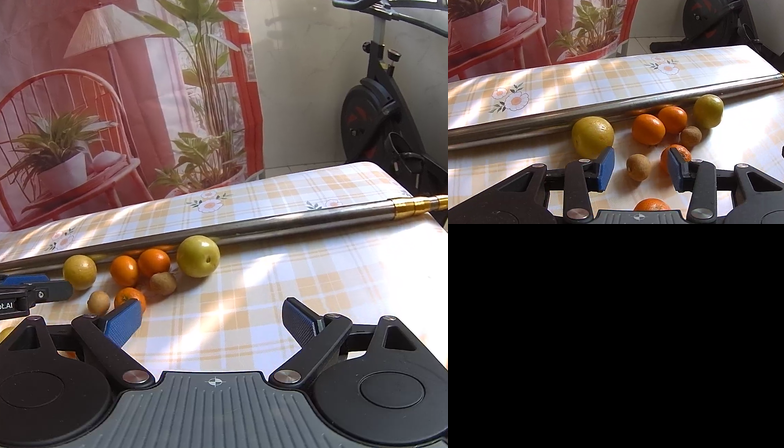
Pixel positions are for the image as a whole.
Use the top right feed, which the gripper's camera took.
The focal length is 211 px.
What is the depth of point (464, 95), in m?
0.261
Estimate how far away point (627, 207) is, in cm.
19.8
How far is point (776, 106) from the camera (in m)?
0.362
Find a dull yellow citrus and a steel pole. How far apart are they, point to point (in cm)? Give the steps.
Dull yellow citrus: pixel (592, 136), depth ≈ 21.4 cm
Steel pole: pixel (531, 121), depth ≈ 22.4 cm
Gap in the image plane ≈ 7.9 cm
Depth gap = 22.4 - 21.4 = 1.0 cm
Straight-line distance = √(gap in the image plane² + depth gap²) = √(7.9² + 1.0²) = 8.0 cm
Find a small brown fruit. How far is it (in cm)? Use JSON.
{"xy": [638, 167], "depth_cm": 21.3}
